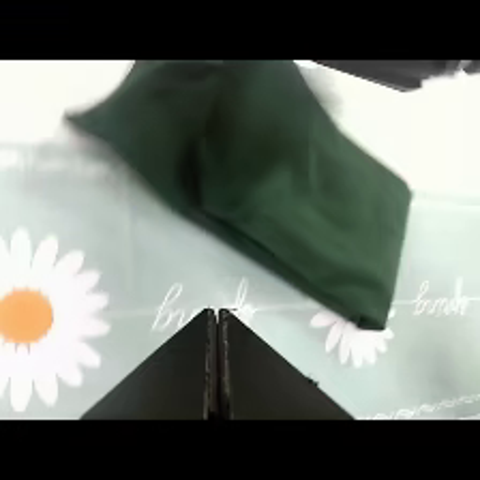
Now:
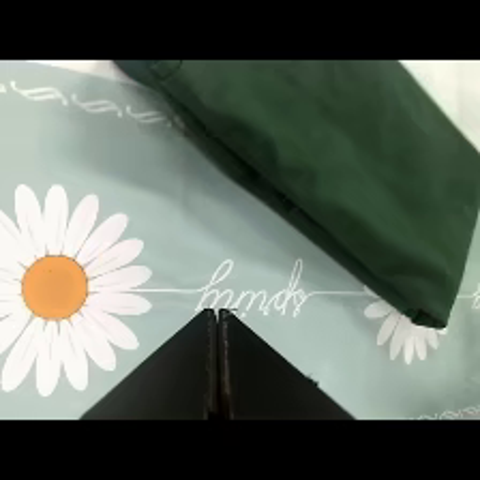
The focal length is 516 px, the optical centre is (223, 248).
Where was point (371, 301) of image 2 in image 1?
[316, 311]
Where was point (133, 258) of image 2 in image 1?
[92, 287]
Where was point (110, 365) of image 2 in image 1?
[76, 382]
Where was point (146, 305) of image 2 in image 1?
[105, 326]
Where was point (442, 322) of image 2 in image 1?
[380, 324]
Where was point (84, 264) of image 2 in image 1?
[49, 295]
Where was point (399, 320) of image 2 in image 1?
[345, 327]
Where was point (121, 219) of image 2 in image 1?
[78, 255]
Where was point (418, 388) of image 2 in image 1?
[371, 389]
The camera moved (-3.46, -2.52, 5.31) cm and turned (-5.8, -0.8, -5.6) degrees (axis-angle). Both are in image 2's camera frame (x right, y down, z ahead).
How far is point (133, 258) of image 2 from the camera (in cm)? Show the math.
Same point in image 1: (92, 287)
Lens distortion: small
Corrected for the turn = (92, 287) rotated by (5.8, 0.8, 5.6) degrees = (99, 222)
Parallax in y = 222 - 258 = -36 px
Pixels from centre = 222 - 248 = -26 px
Depth = (focal length · move down - pixels from centre · move ahead) / parallax = (516 · (-2.52) - (-26) · 5.31) / (-36) = (-1300.32 - (-138.06)) / (-36) = -1162.26 / (-36) = 32.3 cm
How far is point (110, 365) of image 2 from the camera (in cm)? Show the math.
Same point in image 1: (76, 382)
Lens distortion: small
Corrected for the turn = (76, 382) rotated by (5.8, 0.8, 5.6) degrees = (77, 313)
Parallax in y = 313 - 365 = -52 px
Pixels from centre = 313 - 248 = 65 px
Depth = (focal length · move down - pixels from centre · move ahead) / parallax = (516 · (-2.52) - 65 · 5.31) / (-52) = (-1300.32 - 345.15) / (-52) = -1645.47 / (-52) = 31.6 cm
